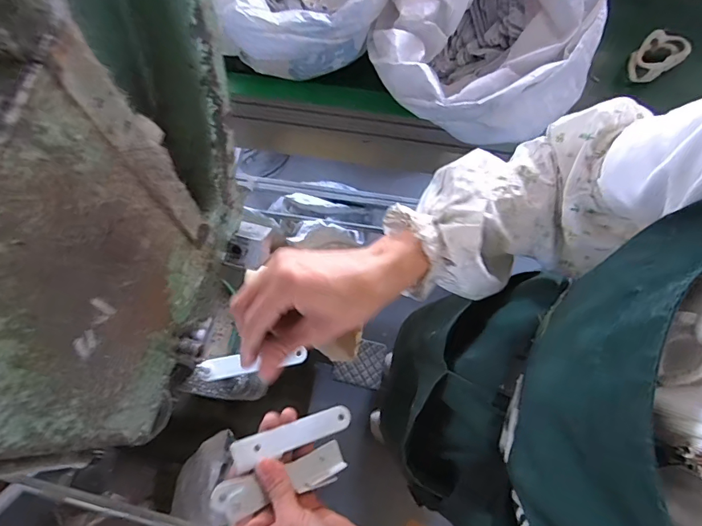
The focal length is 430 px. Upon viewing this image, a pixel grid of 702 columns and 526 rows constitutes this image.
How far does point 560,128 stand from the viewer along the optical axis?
35.3 centimetres

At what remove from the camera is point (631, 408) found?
173 mm

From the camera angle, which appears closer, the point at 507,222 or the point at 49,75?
the point at 49,75

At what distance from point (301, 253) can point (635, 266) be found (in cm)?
20.7

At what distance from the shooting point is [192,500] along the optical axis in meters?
0.987

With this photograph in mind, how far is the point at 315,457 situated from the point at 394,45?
18.84 inches

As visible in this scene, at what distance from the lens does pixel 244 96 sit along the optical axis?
70.3cm

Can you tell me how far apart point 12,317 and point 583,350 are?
0.801 feet

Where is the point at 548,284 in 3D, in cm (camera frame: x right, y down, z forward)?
(20.8, 2.3, 45.7)

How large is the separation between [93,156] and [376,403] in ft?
4.095

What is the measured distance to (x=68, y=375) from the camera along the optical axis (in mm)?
118

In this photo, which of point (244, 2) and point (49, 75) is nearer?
point (49, 75)

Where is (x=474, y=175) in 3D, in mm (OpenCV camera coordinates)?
(97, -69, 337)

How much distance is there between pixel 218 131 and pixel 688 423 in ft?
0.754

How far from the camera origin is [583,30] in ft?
1.859

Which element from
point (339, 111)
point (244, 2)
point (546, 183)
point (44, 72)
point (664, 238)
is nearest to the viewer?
point (44, 72)

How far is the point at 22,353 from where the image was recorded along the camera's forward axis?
3.93 inches

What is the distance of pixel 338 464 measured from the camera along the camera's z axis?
0.367 m

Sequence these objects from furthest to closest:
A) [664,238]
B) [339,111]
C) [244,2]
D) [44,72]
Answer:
[339,111] > [244,2] > [664,238] > [44,72]

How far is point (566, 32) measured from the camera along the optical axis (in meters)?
0.612

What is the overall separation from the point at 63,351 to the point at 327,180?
1.496 m

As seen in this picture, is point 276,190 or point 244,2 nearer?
point 244,2

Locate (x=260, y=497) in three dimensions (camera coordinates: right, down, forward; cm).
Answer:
(-6.9, 18.1, 33.3)
